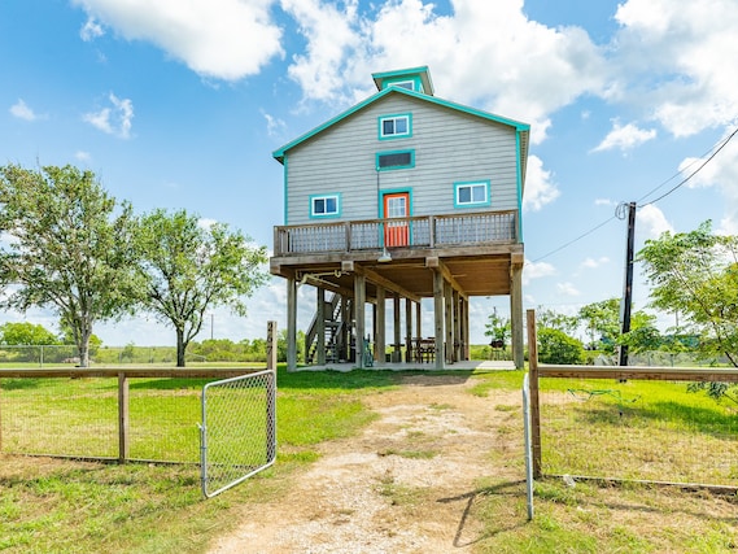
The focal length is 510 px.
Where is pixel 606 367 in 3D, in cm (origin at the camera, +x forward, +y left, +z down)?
(541, -248, 95)

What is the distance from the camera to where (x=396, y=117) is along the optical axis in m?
17.2

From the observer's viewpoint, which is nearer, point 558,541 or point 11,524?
point 558,541

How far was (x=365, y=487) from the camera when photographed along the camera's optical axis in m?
5.23

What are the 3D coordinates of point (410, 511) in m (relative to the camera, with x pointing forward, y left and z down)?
(4.59, -0.37, 2.10)

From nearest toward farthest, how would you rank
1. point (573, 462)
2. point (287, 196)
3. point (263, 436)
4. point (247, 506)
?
point (247, 506) → point (573, 462) → point (263, 436) → point (287, 196)

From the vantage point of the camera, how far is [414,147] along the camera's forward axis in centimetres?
1685

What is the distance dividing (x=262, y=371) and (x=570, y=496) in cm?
353

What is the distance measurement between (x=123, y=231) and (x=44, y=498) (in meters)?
16.9

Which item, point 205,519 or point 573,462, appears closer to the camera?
point 205,519

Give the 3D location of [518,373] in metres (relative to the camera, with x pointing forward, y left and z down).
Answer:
(14.48, -4.19, 2.69)

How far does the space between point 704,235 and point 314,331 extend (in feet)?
45.1

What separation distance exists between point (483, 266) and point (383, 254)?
16.7 feet

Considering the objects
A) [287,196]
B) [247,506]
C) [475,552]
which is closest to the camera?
[475,552]

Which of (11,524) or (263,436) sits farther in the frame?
(263,436)

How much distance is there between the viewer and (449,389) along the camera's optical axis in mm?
11438

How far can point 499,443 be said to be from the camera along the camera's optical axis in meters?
6.90

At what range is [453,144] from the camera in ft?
54.2

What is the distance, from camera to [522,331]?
15767 mm

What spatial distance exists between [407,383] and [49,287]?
1460 centimetres

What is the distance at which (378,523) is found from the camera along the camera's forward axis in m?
4.36

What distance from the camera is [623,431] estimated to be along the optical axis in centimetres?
756

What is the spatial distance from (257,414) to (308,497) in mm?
3933
